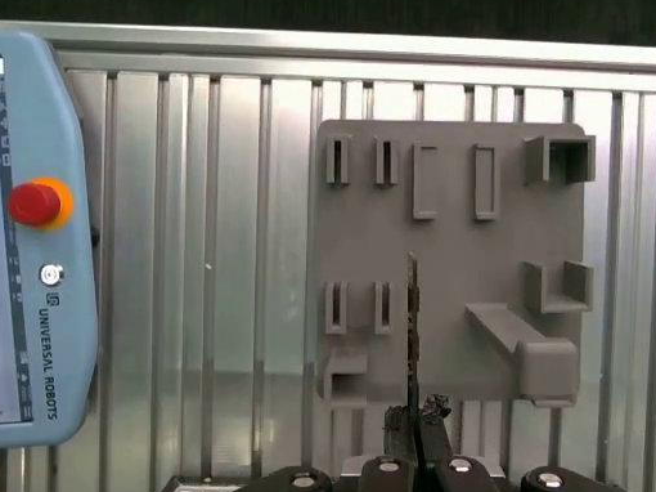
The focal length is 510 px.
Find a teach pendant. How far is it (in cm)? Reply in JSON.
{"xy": [16, 274], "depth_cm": 35.9}
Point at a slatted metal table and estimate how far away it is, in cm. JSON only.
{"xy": [215, 287], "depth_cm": 39.6}
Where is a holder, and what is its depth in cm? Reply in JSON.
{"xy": [454, 274], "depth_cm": 39.5}
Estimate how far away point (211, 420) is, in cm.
39.9
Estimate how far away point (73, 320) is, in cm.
35.5
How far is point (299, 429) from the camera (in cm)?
40.2
